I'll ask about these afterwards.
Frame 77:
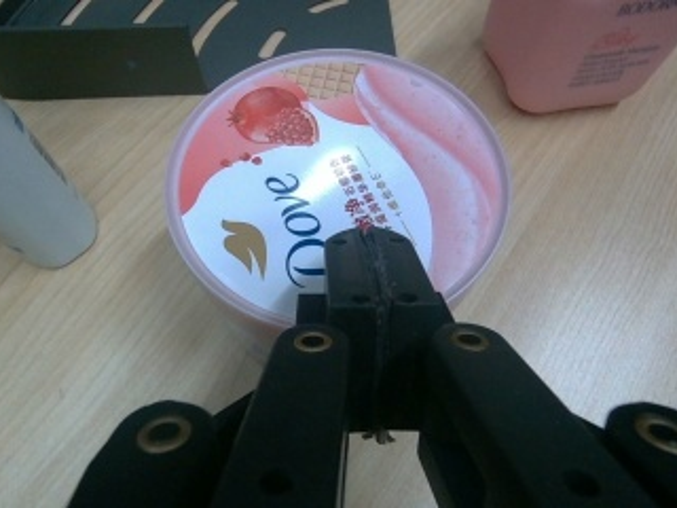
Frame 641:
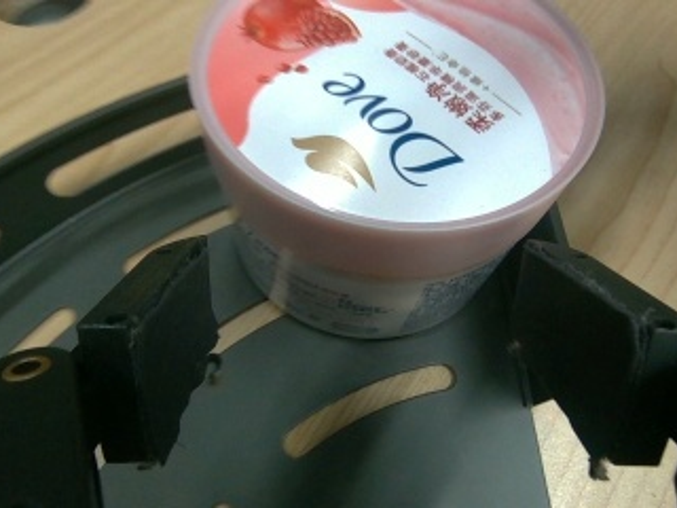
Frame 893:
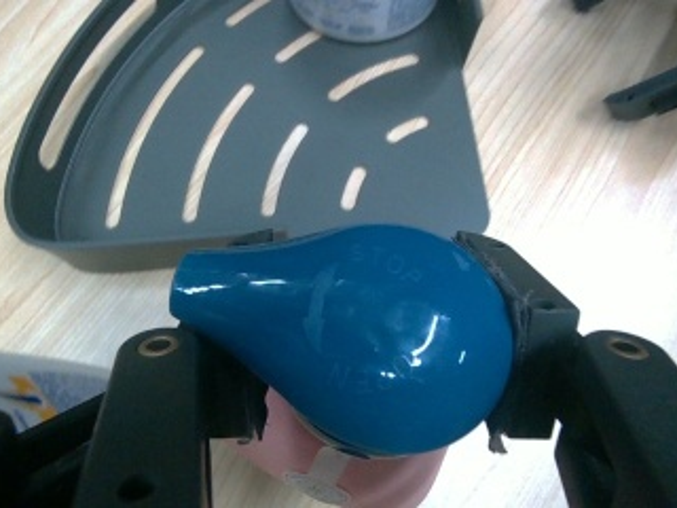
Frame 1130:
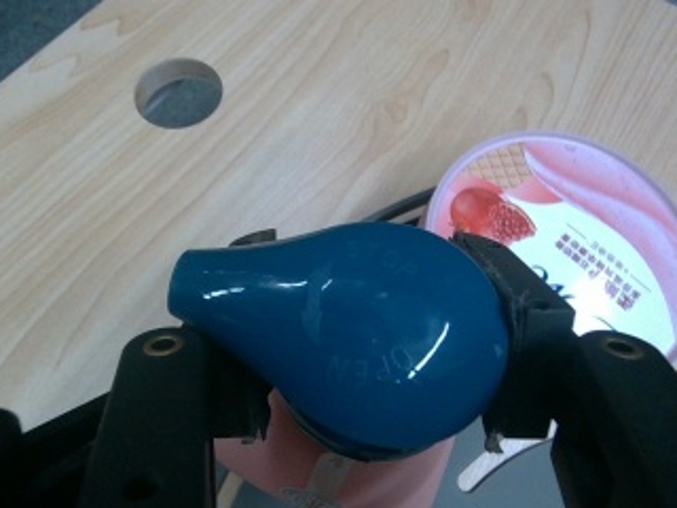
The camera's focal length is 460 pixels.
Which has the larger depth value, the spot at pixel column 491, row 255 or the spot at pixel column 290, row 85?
the spot at pixel column 290, row 85
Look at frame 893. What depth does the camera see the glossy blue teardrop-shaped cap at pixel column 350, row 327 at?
7.4 centimeters
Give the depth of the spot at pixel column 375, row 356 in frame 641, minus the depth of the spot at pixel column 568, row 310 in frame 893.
7.1 centimeters
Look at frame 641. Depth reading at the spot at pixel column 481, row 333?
15.3 centimeters
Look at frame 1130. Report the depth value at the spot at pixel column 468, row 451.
20.1 centimeters
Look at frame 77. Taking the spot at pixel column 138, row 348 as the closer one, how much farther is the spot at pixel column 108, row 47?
3.2 centimeters
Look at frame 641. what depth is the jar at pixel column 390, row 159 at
9.5 centimeters
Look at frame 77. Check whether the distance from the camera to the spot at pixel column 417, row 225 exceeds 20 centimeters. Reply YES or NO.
NO
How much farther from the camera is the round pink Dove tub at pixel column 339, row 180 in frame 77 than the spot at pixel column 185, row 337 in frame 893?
3.9 centimeters
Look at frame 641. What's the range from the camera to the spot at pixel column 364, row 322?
13.3 centimeters
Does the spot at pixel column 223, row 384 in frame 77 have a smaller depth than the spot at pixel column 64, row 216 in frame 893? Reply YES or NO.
YES
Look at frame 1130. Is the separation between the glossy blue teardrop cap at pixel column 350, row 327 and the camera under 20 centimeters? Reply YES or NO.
YES
